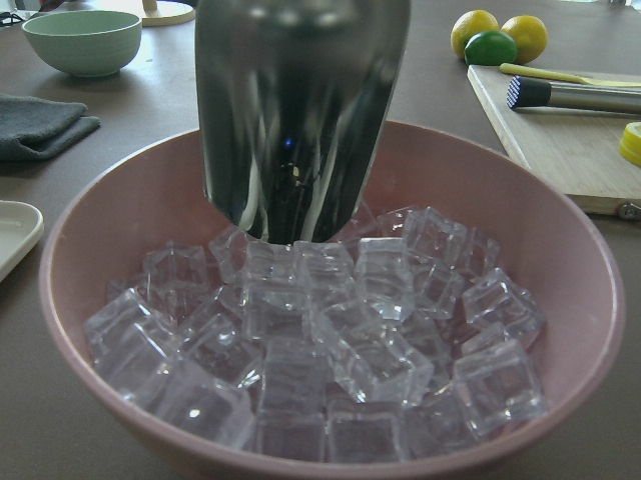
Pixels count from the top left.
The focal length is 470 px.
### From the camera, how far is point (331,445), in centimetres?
approximately 14.1 cm

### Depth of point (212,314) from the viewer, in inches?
approximately 7.7 in

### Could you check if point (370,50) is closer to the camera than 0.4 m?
yes

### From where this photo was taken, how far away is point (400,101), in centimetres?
approximately 54.4 cm

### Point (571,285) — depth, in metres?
approximately 0.184 m

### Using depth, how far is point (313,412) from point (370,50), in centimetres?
approximately 14.3 cm

